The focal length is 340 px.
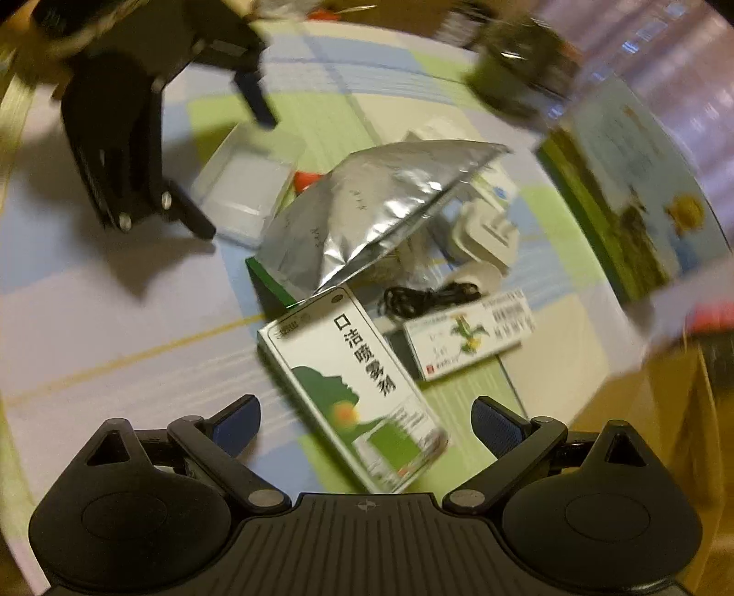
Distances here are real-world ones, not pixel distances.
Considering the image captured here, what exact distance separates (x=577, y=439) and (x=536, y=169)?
0.517 meters

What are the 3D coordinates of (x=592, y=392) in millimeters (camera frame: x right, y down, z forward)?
(266, 88, 333)

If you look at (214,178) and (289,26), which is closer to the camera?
(214,178)

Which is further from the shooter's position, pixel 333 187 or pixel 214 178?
pixel 214 178

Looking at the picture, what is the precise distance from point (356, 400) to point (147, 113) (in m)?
0.181

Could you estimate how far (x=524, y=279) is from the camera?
340mm

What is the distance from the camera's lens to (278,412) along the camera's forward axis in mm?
194

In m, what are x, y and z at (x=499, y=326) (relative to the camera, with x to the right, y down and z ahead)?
(0.108, 0.007, 0.261)

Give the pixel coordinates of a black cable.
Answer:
(426, 298)

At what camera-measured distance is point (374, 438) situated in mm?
183

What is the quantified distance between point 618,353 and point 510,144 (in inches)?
13.95

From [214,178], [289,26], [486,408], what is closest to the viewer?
[486,408]

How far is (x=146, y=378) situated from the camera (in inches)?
6.57

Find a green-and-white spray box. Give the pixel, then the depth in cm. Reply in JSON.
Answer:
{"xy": [348, 380], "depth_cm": 18.7}

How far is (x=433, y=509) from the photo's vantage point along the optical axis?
0.055 metres

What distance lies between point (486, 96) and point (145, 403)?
1.972 feet

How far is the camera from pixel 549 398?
29.8 cm

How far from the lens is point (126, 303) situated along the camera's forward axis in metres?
0.175

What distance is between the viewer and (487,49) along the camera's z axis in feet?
1.300

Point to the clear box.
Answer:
(243, 183)

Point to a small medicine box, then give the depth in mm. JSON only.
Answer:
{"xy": [468, 339], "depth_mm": 242}

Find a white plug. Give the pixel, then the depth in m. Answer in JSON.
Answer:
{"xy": [486, 233], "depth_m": 0.294}
